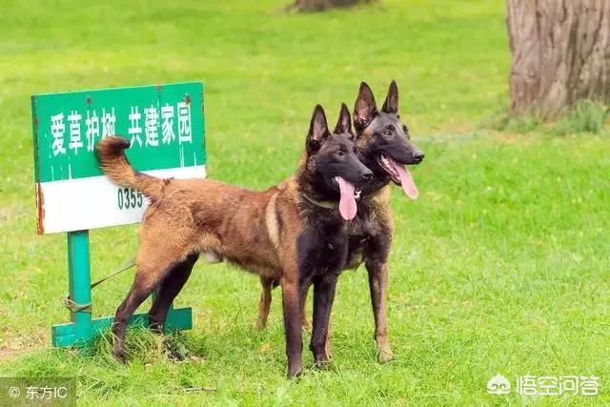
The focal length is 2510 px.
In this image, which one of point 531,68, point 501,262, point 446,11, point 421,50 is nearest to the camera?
point 501,262

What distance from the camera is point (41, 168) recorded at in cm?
1374

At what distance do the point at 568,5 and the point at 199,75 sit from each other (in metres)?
13.3

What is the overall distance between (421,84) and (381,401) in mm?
24571

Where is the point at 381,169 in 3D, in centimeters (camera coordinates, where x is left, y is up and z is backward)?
(-45, 20, -1457)

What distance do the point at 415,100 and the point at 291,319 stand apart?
20.4 meters

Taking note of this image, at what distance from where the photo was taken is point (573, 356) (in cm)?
1373

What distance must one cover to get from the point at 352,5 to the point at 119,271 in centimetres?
3961

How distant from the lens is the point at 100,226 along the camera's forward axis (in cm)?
1432

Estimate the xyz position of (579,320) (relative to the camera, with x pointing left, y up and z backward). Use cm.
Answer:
(-168, -72, -1540)

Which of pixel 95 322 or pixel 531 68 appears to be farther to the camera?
pixel 531 68

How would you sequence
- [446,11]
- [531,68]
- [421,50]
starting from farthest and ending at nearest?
[446,11], [421,50], [531,68]

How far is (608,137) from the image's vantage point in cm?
2547

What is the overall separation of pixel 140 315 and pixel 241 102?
19240 millimetres

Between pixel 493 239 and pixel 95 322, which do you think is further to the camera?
pixel 493 239

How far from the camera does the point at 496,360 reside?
1361cm

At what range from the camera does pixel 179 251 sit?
46.0 feet

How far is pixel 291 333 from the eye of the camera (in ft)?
44.4

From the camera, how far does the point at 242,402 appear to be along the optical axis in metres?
12.3

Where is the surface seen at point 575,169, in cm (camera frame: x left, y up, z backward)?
(-247, 31, -2298)

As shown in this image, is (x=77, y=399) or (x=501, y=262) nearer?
(x=77, y=399)

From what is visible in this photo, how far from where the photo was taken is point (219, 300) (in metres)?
17.2

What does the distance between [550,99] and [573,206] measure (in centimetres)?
541
